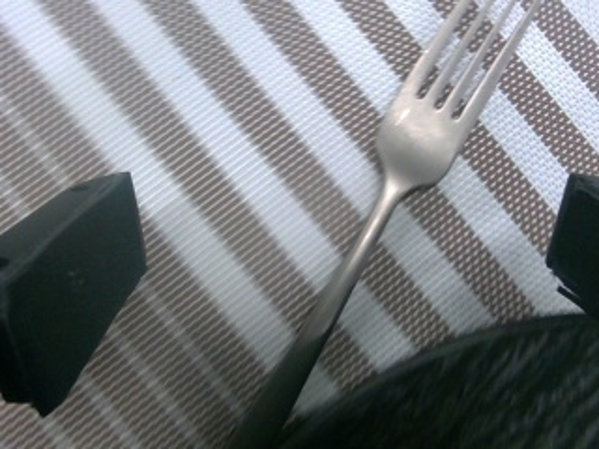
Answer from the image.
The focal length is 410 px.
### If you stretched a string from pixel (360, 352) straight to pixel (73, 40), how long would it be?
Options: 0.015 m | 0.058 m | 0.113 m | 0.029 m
0.113 m

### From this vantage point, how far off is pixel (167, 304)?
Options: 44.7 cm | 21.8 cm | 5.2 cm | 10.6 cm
10.6 cm

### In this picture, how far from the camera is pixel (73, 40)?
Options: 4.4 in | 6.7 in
4.4 in

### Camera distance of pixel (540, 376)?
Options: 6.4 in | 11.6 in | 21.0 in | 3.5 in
3.5 in

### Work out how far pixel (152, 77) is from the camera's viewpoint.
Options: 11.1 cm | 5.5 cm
11.1 cm

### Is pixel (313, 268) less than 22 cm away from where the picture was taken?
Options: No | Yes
Yes

